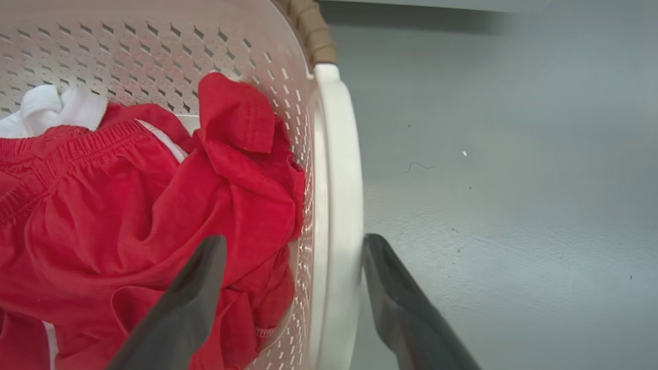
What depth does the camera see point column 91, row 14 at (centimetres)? 18.5 cm.
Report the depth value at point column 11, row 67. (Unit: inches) 8.4 in.
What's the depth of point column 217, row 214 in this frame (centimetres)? 18.9 cm.
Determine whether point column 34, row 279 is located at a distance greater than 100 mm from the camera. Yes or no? Yes.
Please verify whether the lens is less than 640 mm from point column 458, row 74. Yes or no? Yes.
